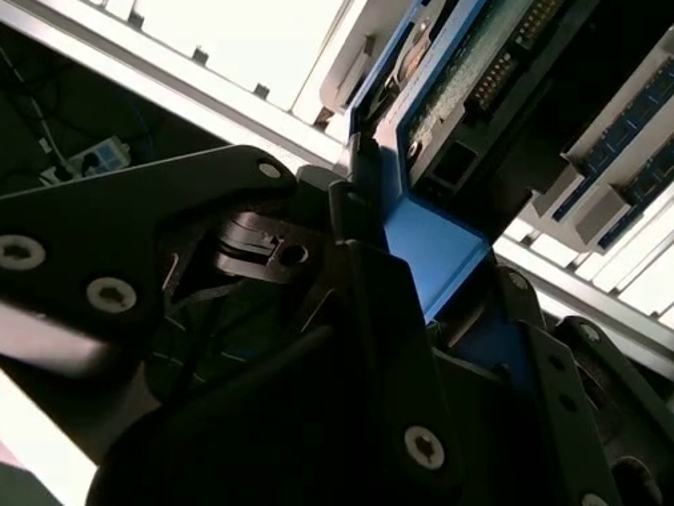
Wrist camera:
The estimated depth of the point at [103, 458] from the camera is 61 millimeters.
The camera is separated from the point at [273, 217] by 107 millimeters.
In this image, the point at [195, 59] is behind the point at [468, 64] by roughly 177 millimeters.
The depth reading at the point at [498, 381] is 93 millimeters.
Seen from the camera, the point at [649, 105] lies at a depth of 273 millimeters.
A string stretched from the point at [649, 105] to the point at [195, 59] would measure 258 millimeters.
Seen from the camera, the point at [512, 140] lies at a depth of 116 millimeters.
